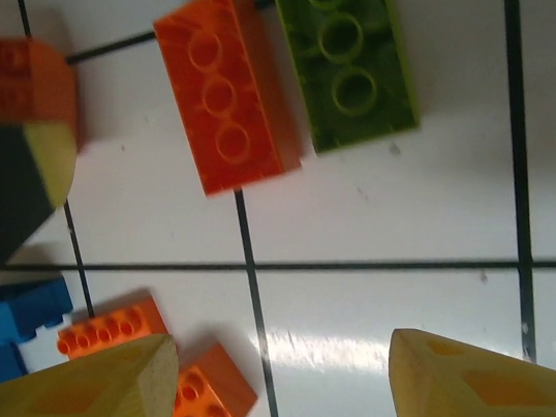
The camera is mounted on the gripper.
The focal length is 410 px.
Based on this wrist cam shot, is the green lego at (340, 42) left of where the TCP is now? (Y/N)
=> N
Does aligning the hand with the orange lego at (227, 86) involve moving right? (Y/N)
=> N
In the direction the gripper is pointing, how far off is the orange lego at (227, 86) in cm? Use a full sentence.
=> Moving straight along its axis, the tool tip reaches the level of the orange lego at (227, 86) after 7.3 centimetres.
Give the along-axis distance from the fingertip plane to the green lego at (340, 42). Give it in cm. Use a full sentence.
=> In the gripper's forward direction, the gap from the tips to the green lego at (340, 42) measures 6.5 centimetres.
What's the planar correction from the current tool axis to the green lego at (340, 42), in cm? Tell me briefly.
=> You'd move 1.8 centimetres to the right and 6.1 centimetres up.
